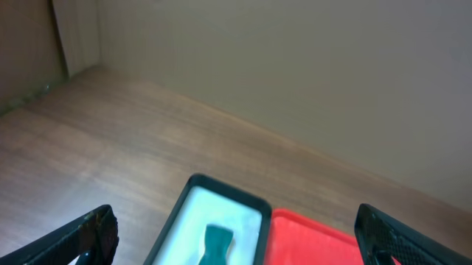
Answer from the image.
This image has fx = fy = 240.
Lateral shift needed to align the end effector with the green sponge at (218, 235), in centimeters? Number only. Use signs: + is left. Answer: +3.3
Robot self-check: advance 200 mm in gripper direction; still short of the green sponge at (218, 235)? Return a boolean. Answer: true
